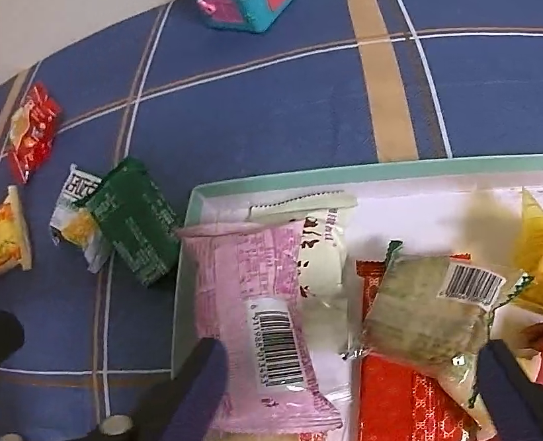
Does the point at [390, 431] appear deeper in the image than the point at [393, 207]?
No.
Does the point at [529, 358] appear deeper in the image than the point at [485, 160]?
No.
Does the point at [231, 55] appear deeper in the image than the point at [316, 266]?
Yes.
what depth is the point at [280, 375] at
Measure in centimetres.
15.8cm.
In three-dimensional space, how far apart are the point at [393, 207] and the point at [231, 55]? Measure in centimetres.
20.0cm.
